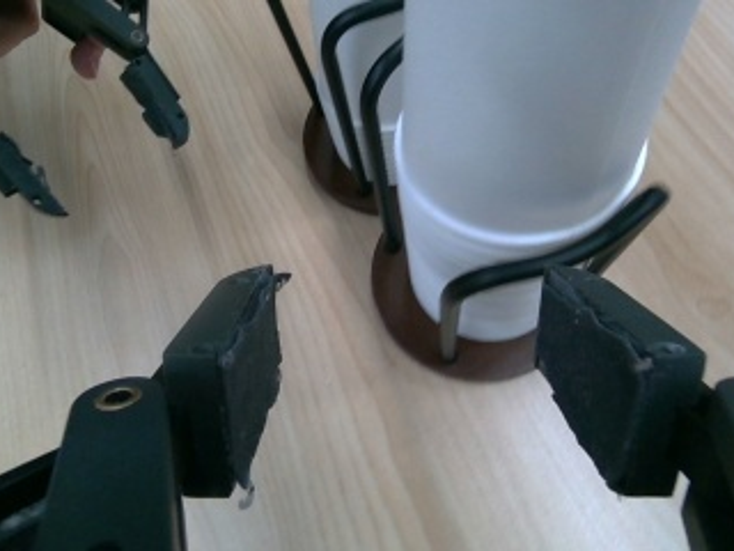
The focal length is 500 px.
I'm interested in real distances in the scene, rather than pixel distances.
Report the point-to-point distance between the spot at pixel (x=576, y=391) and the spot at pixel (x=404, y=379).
6.5 inches.
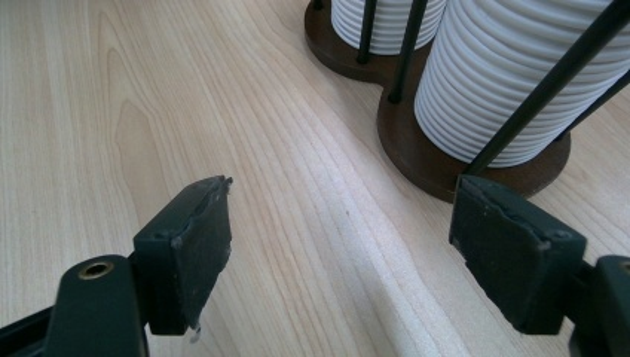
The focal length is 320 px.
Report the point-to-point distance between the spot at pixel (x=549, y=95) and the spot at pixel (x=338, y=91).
5.2 inches.
